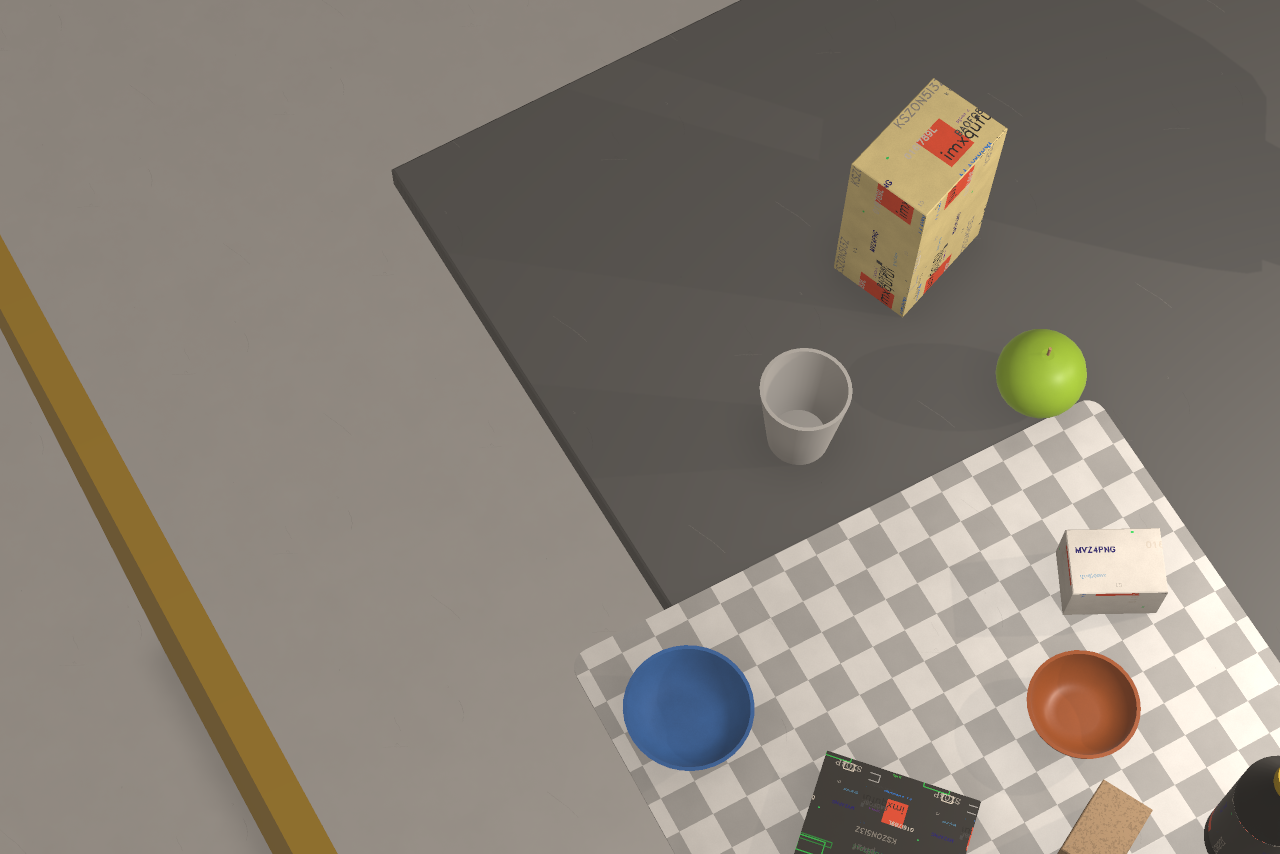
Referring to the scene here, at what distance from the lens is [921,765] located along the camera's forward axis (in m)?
1.748

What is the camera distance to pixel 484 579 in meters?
2.587

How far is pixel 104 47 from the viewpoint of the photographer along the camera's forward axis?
2889 millimetres

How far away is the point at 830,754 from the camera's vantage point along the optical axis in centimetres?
173.3

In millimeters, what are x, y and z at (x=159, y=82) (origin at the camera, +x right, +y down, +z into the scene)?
(-593, -425, 2867)

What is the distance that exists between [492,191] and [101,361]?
89.8cm

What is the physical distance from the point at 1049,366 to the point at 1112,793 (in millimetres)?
347

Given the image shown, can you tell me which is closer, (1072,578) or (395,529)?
(1072,578)

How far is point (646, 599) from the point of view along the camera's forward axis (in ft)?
8.461

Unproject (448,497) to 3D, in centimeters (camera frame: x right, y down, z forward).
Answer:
(-21.7, 8.0, 263.0)

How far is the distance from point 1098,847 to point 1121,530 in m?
0.260

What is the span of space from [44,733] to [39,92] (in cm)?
82.7

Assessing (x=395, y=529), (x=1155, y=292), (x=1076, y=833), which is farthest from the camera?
(x=395, y=529)

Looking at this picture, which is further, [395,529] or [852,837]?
[395,529]

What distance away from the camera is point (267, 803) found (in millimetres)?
1211

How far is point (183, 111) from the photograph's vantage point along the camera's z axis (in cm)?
284.9

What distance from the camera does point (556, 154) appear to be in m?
1.981

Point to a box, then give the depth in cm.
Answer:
(918,196), 177.6 cm
